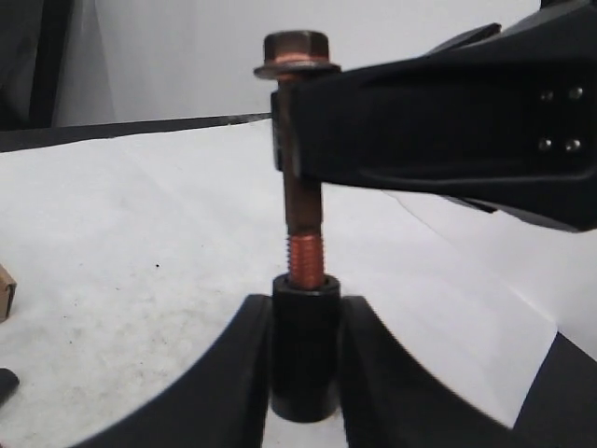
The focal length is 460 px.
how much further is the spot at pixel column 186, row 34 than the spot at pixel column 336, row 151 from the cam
By about 93.6 cm.

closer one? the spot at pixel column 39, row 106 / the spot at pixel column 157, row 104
The spot at pixel column 157, row 104 is closer to the camera.

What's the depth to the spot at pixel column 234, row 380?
Roughly 7.7 cm from the viewpoint.

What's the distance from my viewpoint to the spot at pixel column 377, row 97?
It's roughly 10.3 cm from the lens.

